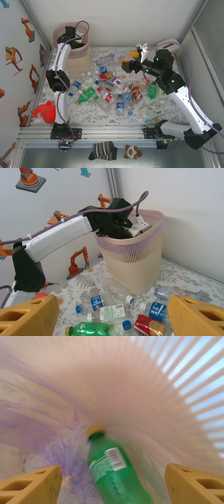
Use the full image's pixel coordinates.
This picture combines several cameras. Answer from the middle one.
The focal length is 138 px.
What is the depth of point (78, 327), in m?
0.475
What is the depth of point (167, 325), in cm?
44.1
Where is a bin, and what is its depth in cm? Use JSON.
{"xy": [135, 262], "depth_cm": 49.3}
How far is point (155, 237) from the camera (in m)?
0.490
